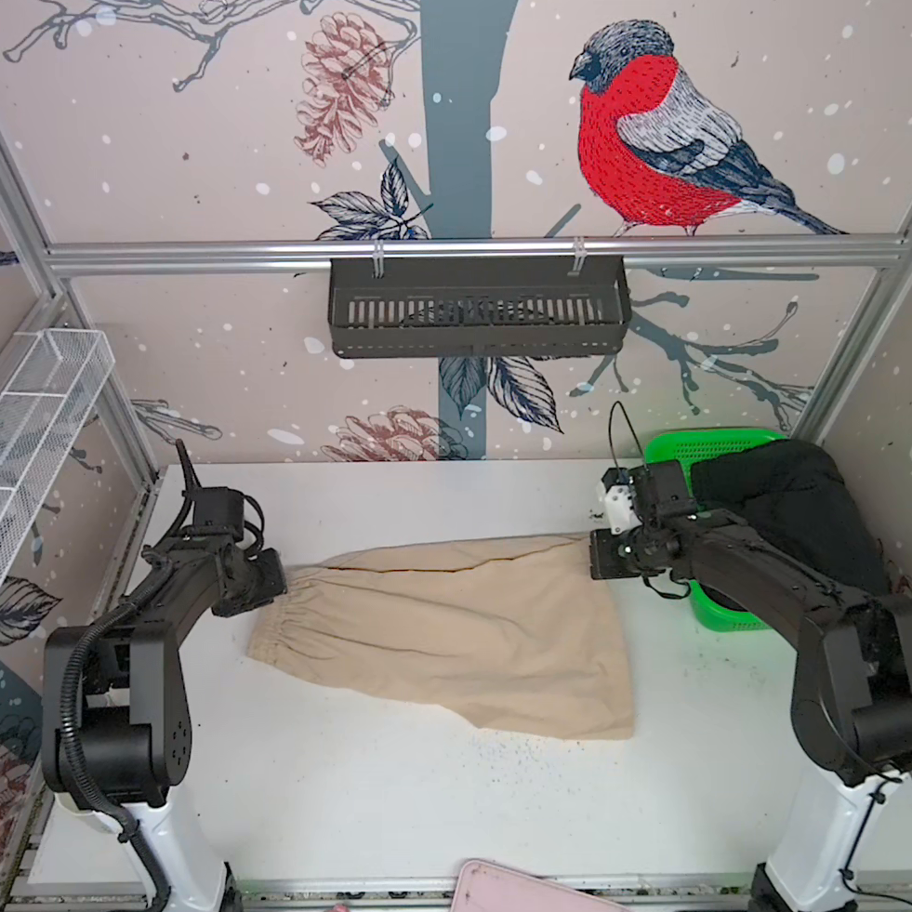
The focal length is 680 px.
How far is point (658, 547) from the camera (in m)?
0.74
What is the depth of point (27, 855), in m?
0.84
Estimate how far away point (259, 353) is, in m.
1.09
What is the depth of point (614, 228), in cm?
95.0
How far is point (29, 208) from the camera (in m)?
0.89
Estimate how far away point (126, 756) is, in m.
0.50
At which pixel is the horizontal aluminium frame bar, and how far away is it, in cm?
(351, 255), 93.7 cm
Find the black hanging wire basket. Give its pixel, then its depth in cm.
(408, 306), 95.3 cm
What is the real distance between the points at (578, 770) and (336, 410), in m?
0.70
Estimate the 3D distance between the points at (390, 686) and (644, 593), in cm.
42.3
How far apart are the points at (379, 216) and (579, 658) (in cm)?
67.2
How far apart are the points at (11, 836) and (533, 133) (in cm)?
112.6
